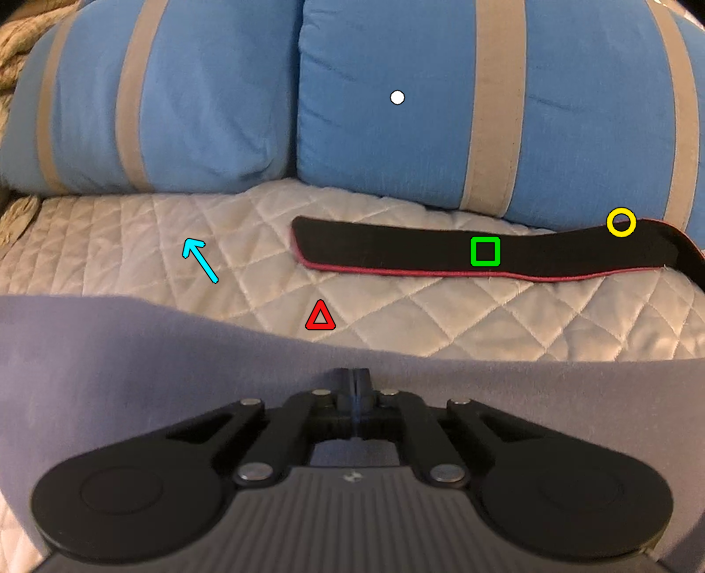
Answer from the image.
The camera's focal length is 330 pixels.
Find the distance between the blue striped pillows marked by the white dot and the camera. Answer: 237mm
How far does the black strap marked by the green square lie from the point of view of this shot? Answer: 228mm
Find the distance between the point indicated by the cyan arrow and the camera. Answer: 247mm
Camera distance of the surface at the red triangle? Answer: 200mm
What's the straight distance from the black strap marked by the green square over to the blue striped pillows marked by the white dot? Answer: 148mm
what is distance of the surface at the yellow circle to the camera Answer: 205mm
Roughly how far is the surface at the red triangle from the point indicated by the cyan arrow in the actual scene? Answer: 137mm
